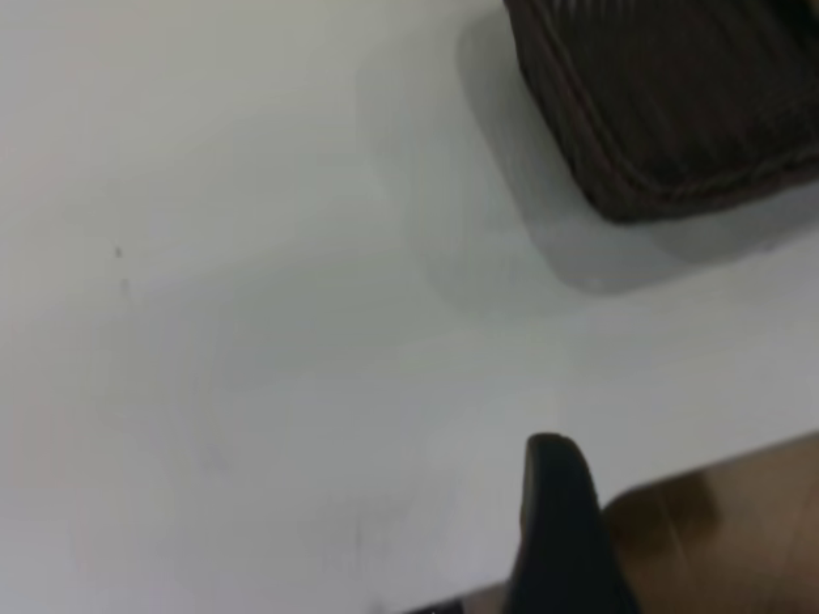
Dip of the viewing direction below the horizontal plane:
69 degrees
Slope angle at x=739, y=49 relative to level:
2 degrees
